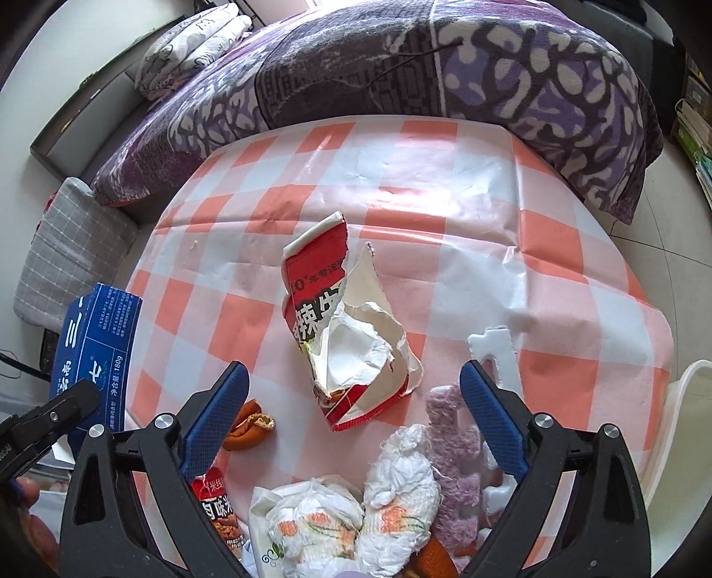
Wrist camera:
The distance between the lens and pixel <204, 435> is 6.9 centimetres.
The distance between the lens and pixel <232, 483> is 15.3 centimetres.
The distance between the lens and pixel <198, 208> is 29.0 centimetres.
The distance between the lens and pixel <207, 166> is 36.0 centimetres.
